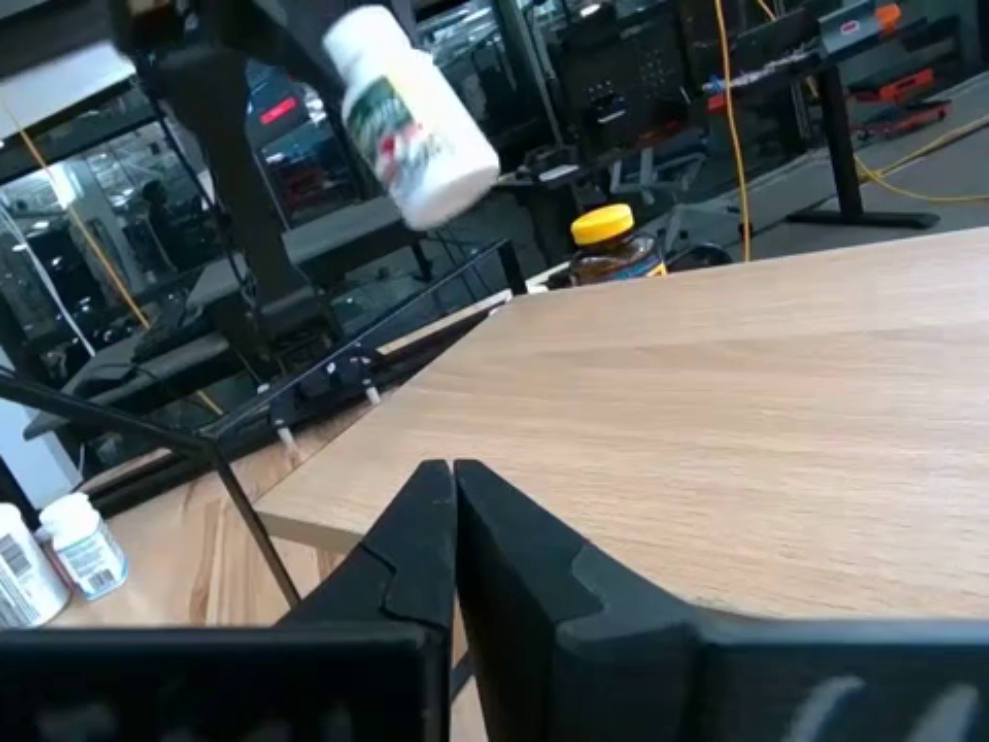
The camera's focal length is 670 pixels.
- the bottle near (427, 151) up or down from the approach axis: up
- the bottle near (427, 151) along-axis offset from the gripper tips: 22cm
